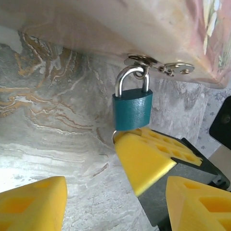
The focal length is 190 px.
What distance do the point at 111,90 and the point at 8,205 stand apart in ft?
0.422

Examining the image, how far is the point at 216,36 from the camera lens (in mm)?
103

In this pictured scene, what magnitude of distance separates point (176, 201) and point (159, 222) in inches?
2.72

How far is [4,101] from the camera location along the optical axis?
104 mm

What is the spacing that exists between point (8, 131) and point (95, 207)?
137mm

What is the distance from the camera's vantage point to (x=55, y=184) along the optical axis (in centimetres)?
7.9

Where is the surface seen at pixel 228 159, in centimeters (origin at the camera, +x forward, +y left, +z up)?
(15.9, -9.6, -3.7)

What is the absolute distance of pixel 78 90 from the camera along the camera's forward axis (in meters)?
0.145

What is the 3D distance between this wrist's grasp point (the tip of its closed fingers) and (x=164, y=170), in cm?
4.1

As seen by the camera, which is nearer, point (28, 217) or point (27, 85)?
point (28, 217)

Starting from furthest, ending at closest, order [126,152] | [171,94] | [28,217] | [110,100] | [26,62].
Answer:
[171,94] > [110,100] > [126,152] > [26,62] > [28,217]

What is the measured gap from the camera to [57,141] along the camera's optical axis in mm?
140

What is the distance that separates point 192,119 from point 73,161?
1.261 feet

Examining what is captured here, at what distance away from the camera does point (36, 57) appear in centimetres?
11.3

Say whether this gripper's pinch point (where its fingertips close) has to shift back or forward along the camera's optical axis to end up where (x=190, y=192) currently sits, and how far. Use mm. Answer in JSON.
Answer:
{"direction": "back", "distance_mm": 21}

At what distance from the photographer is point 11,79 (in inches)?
4.08

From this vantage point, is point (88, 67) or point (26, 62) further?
point (88, 67)

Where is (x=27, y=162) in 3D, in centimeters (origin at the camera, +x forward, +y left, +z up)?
(12.4, 5.9, -3.1)

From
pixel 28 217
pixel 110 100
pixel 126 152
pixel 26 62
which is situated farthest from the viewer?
pixel 110 100

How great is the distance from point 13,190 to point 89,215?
147 millimetres

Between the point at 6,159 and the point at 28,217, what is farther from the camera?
the point at 6,159

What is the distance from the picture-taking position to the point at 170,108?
1.069 feet

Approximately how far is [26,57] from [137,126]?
0.259ft

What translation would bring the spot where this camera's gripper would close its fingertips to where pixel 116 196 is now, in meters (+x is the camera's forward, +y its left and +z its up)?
(0.145, -0.001, -0.067)

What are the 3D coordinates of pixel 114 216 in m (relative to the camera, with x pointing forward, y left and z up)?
(0.246, 0.002, -0.133)

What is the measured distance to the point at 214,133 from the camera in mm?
171

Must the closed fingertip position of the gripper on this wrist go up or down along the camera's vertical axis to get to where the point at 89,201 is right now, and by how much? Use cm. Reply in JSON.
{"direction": "down", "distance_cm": 5.3}
